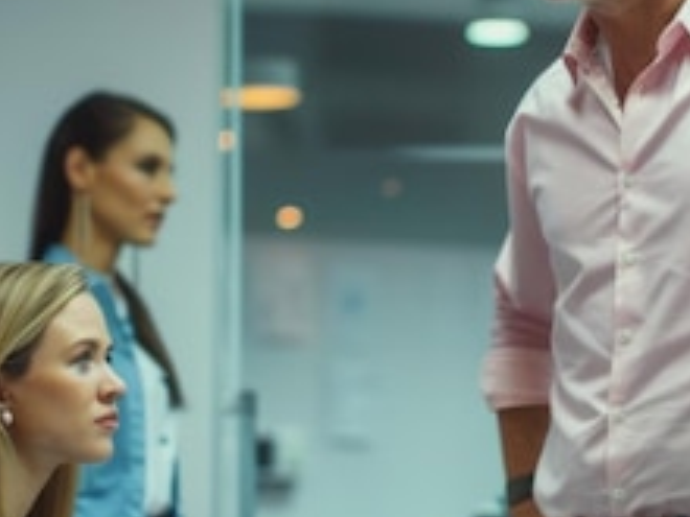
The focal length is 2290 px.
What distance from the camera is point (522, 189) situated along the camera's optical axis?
2.23 metres

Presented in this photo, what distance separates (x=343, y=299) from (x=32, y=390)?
2.94m

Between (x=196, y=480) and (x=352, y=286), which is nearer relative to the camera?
(x=196, y=480)

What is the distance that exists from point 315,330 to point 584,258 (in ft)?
10.1

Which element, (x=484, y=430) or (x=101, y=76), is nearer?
(x=101, y=76)

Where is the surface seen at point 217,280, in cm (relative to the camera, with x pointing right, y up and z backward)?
(-23, -4, -414)

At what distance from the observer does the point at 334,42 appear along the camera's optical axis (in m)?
5.07

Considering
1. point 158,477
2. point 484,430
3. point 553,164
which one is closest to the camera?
point 553,164

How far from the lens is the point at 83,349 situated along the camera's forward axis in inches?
89.9

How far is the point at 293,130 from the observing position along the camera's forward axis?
198 inches

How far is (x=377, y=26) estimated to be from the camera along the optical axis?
5.11 metres

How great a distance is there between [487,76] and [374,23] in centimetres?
29

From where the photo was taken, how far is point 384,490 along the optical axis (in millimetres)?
5177

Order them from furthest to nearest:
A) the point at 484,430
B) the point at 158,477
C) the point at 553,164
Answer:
the point at 484,430
the point at 158,477
the point at 553,164

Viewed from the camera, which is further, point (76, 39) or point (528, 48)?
point (528, 48)

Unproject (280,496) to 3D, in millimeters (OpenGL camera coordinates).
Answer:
(-145, -539, -5204)

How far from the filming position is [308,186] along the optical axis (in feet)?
16.5

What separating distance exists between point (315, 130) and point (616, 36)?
291 cm

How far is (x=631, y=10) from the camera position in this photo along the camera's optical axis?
2155 millimetres

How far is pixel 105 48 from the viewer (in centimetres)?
420

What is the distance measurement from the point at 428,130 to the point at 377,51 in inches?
8.3

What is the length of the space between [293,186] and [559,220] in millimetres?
2873

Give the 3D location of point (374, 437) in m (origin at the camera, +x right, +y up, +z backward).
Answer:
(0.07, -0.40, -5.18)
